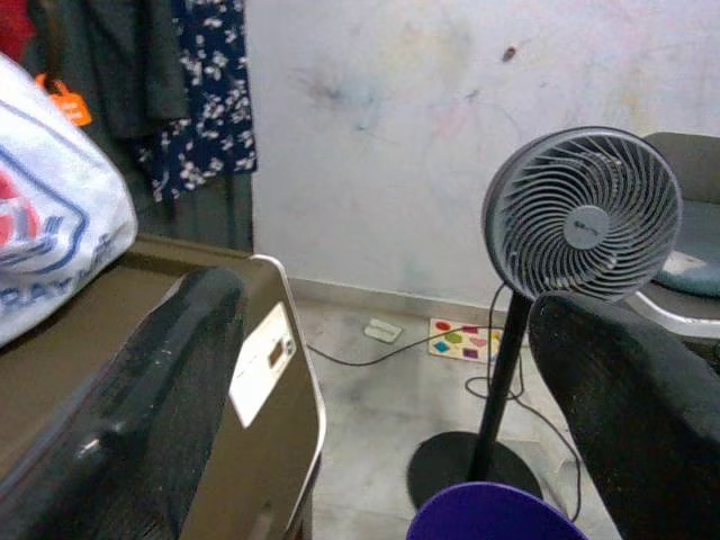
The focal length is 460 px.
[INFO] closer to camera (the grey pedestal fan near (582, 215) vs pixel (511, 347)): The grey pedestal fan near (582, 215)
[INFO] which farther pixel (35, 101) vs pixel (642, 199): Pixel (642, 199)
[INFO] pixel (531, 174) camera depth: 24.5 in
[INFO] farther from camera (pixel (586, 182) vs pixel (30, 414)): Pixel (586, 182)
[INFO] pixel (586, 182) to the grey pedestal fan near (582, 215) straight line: 1.8 in
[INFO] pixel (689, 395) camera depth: 2.4 in
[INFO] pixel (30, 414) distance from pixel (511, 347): 29.1 in
